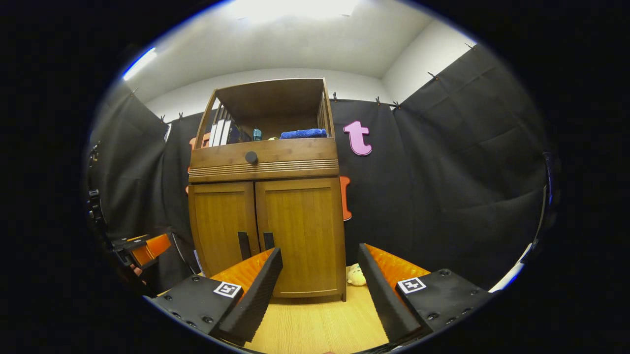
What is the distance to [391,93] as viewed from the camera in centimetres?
186.7

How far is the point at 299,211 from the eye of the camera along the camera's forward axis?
50.1 cm

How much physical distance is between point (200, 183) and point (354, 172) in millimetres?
873

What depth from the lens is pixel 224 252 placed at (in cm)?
44.3

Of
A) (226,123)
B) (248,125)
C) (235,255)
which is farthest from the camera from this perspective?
(248,125)

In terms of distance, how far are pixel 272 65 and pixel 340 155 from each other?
2.031 meters

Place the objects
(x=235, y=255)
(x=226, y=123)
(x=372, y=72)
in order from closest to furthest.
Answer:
(x=235, y=255) < (x=226, y=123) < (x=372, y=72)

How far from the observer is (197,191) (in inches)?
17.83

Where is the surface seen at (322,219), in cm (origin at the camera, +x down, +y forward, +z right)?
(14.6, 50.6, 2.2)

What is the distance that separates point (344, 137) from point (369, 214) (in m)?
0.615

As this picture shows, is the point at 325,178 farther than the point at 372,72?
No

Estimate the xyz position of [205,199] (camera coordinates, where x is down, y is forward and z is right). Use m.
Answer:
(0.078, 0.459, -0.395)

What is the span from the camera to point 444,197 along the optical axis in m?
0.782

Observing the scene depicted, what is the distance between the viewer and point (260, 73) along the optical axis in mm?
1642

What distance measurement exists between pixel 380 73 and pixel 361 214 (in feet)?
8.678

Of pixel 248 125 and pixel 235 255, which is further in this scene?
pixel 248 125

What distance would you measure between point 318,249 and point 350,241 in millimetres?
536

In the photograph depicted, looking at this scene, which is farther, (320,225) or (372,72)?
(372,72)

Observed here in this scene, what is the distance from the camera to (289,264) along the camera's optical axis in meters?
0.473

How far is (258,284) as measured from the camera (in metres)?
0.083

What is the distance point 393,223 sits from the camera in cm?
98.2

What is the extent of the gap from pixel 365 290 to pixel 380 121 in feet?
4.360

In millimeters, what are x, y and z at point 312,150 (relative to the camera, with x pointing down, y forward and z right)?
(-120, 537, -13)
